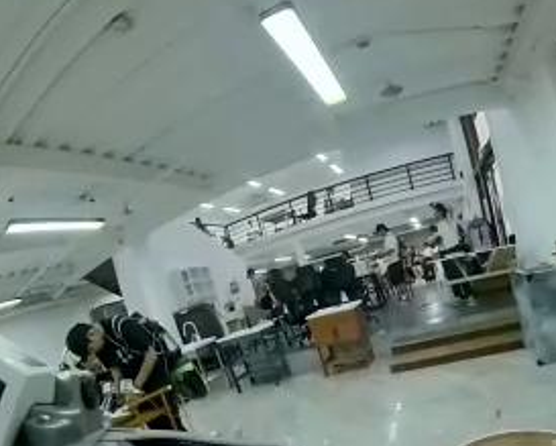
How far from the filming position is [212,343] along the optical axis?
4.232m

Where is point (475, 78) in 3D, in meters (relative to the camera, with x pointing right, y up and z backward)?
(1.907, 1.728, -2.984)

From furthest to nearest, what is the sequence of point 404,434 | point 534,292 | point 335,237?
1. point 335,237
2. point 534,292
3. point 404,434

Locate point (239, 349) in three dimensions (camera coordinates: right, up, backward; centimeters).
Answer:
(-61.6, -169.0, -424.7)

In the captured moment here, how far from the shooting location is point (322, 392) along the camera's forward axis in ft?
9.285

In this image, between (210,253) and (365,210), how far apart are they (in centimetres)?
278.6

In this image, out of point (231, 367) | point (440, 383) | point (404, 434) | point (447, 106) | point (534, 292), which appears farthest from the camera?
point (231, 367)

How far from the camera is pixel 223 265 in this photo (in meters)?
5.736

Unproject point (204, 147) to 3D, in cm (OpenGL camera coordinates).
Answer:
(-78.7, 80.9, -366.1)

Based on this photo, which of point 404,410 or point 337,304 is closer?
point 404,410

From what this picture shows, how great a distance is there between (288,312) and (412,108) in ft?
10.083

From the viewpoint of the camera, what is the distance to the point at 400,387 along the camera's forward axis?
88.02 inches

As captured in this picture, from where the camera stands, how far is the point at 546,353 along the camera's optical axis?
1.619 m

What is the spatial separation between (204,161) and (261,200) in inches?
67.23

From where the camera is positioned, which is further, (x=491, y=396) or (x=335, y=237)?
(x=335, y=237)

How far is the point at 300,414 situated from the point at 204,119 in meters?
2.833

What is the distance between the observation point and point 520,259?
10.318 ft

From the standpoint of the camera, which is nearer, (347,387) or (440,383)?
(440,383)

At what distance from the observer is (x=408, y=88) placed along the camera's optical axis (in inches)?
125.87

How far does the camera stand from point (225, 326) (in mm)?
4902

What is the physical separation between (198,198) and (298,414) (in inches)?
125.06

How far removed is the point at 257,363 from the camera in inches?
155.93

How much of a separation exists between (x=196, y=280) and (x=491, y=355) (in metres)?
4.757
